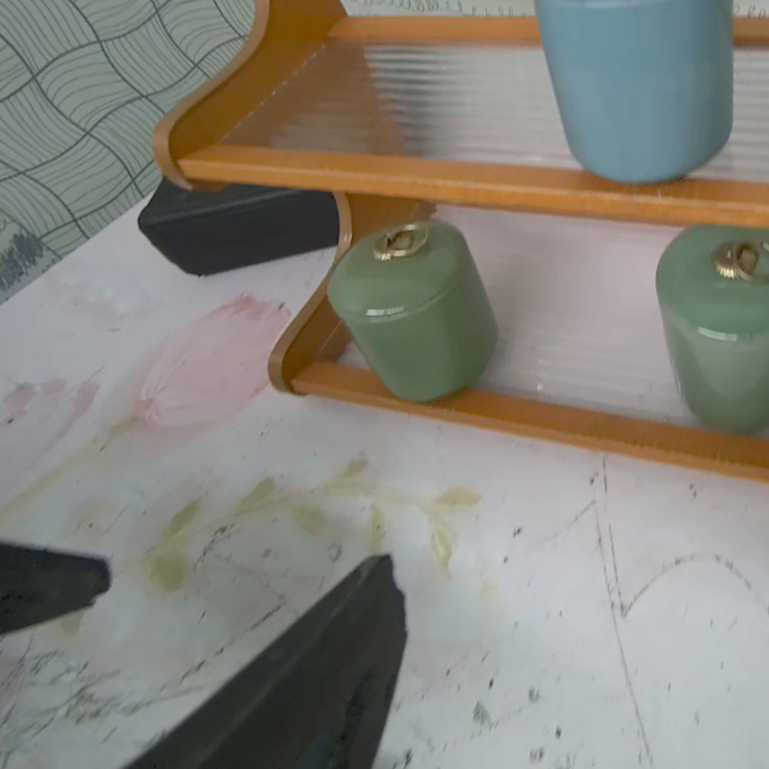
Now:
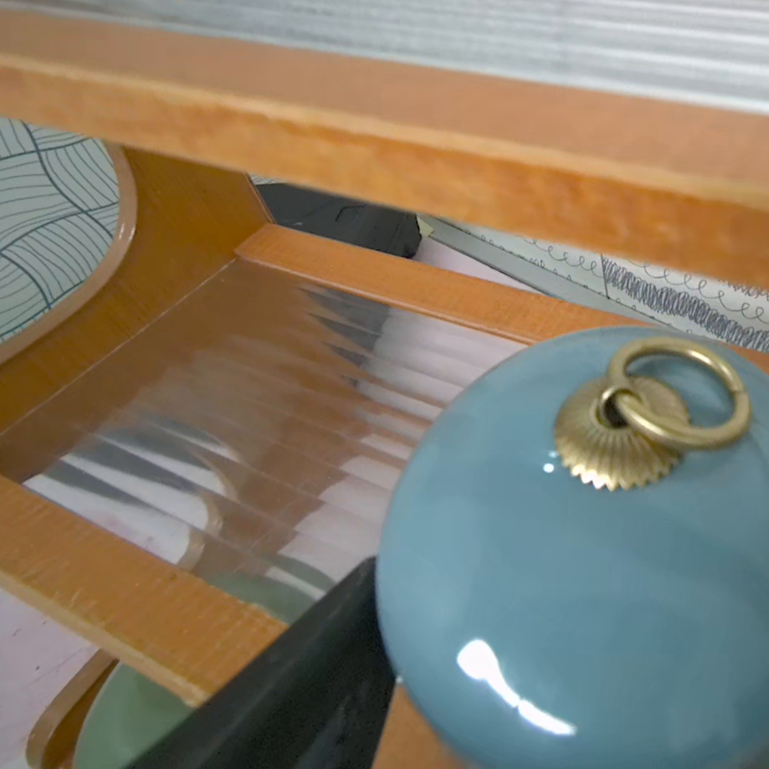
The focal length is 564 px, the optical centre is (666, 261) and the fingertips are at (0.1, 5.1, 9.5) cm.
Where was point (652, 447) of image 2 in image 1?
out of view
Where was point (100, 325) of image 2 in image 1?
[258, 78]
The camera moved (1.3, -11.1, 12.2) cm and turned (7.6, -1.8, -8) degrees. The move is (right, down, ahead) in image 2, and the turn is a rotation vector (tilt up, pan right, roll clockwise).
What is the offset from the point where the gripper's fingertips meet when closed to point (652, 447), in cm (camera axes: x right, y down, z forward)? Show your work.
In image 1: out of view, so can't triangulate
Estimated depth ≈ 7.9 cm
Right of the camera ≈ -0.2 cm
Down from the camera ≈ 2.4 cm
Offset = (right, down, depth) - fingertips = (-0.2, 2.4, 7.9) - (0.1, 5.1, 9.5) = (-0.3, -2.7, -1.6) cm
Would the fingertips close on that exact spot? no
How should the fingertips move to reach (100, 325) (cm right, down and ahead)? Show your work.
In image 1: (258, 78)
Lens distortion: small
With the camera's turn undone = (258, 78) rotated by (-7.6, 1.8, 8) degrees = (322, 111)
Disparity in x = 322 - 100 = 222 px
Pixels from centre = 322 - 666 = -344 px
Depth = (focal length · move right - pixels from centre · move ahead) / disparity = (564 · 1.3 - (-344) · 12.2) / 222 = (733.2 - (-4196.8)) / 222 = 4930 / 222 = 22.2 cm
Right of the camera ≈ -22.4 cm
Down from the camera ≈ 2.4 cm
Offset = (right, down, depth) - fingertips = (-22.4, 2.4, 22.2) - (0.1, 5.1, 9.5) = (-22.5, -2.7, 12.7) cm
Would the fingertips close on that exact spot? no
